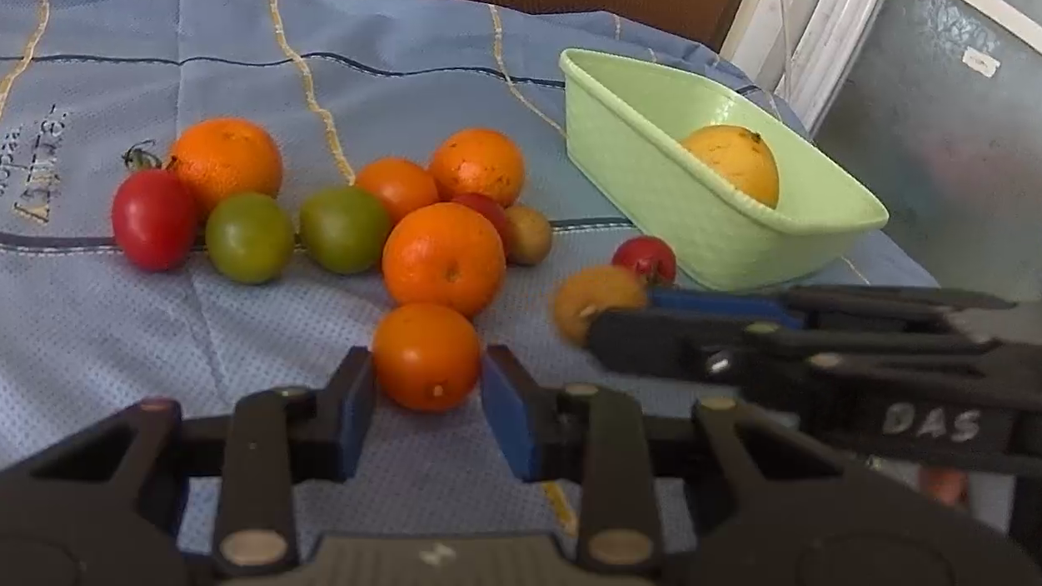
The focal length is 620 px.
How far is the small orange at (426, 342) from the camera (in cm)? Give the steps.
True size: about 2.8 cm
Endpoints: (426, 303), (426, 413)
Apparent size = 413 - 303 = 110 px
Depth = focal length * true size / apparent size = 620 * 2.8 / 110 = 15.8 cm
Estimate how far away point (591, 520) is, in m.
0.07
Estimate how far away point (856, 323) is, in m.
0.16
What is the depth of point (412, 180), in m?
0.22
